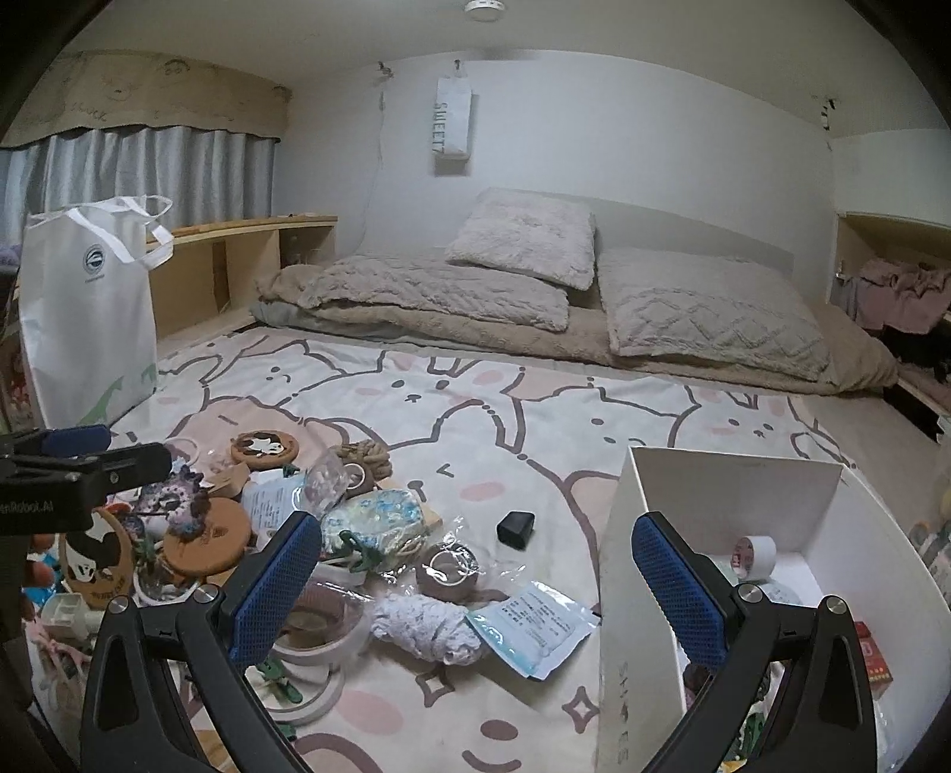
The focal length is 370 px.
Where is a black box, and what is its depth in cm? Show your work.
Position in the image: (516, 528)
Opposite edges: (507, 546), (522, 511)
Apparent size = sqrt((522 - 507)^2 + (546 - 511)^2) = 38 px
Actual size ≈ 3.5 cm
Distance from the camera = focal length * actual size / apparent size = 370 * 3.5 / 38 = 34.1 cm
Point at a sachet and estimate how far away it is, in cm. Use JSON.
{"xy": [535, 621], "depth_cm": 22.1}
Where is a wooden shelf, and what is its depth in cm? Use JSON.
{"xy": [238, 267], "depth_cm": 93.4}
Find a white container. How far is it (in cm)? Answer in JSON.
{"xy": [737, 493], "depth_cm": 26.1}
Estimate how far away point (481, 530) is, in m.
0.331
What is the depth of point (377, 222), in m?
1.151
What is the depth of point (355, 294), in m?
0.806
